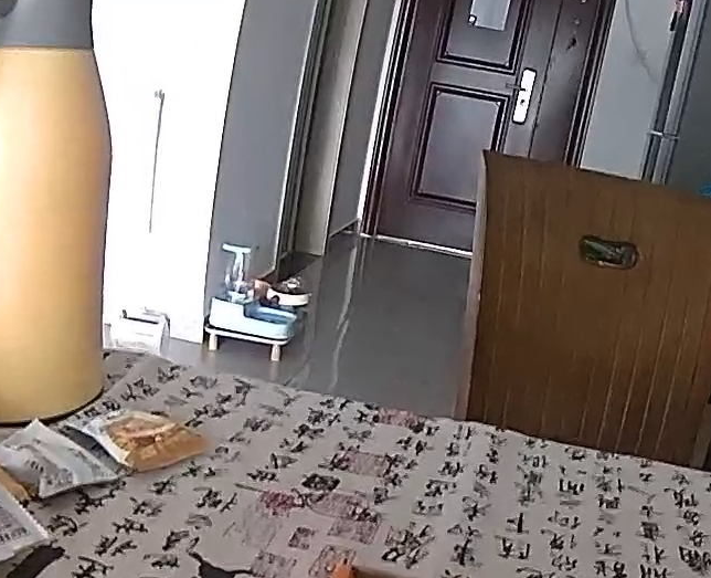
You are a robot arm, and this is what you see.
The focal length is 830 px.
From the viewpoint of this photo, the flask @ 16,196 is 0.51 m away.
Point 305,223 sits 4.09 m from the camera.
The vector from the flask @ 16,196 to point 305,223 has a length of 3.59 m.
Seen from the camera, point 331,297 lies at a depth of 3.62 m.
